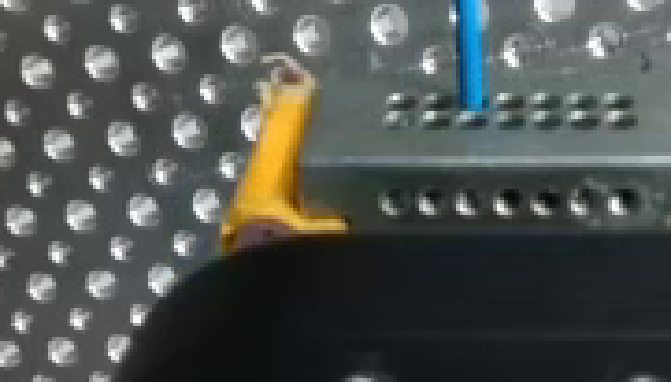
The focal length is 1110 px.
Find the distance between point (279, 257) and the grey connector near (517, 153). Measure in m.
roughly 0.036 metres

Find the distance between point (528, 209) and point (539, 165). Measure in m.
roughly 0.005 metres

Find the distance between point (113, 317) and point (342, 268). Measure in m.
roughly 0.254 metres

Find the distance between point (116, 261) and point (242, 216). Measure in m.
roughly 0.207 metres

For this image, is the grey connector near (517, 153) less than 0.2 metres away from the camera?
yes

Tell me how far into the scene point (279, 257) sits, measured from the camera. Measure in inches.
Maybe 3.2 inches.

